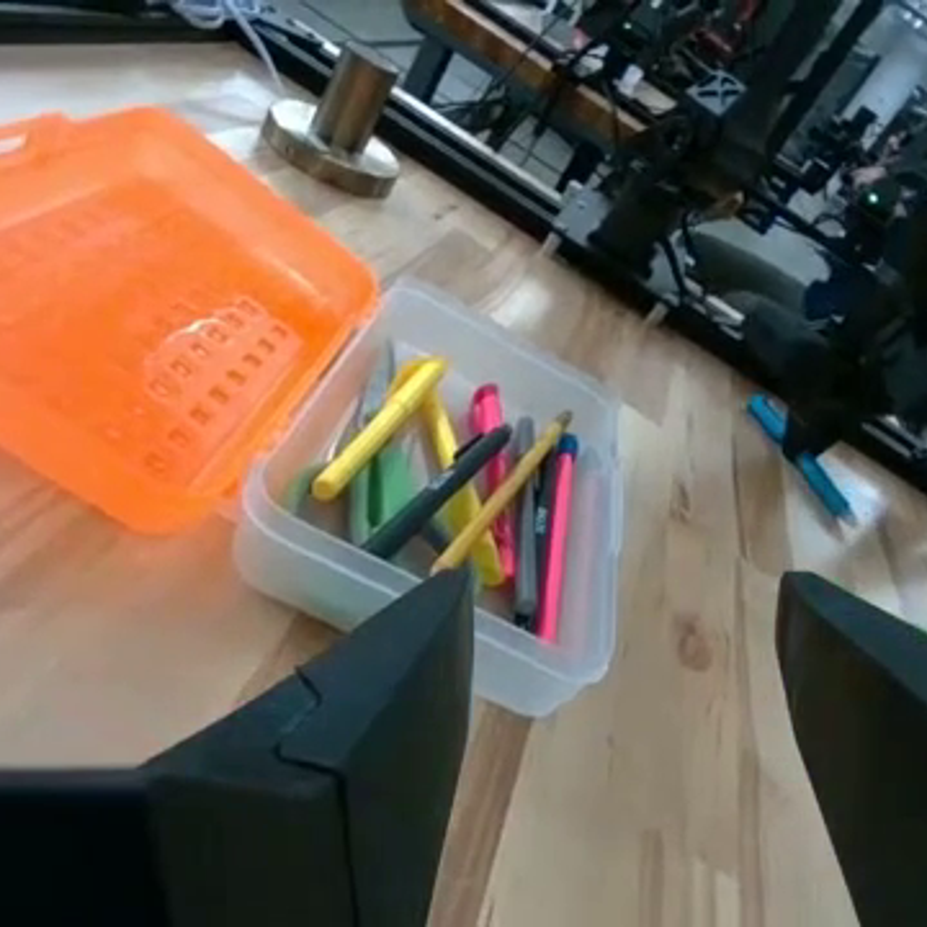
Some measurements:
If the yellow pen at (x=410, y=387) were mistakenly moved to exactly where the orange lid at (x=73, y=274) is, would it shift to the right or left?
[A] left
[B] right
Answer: [A] left
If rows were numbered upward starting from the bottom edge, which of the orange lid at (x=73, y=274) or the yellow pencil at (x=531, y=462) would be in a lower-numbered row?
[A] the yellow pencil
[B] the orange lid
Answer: [A] the yellow pencil
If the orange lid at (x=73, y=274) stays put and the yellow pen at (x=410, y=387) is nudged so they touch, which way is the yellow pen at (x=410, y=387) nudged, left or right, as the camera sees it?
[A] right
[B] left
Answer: [B] left
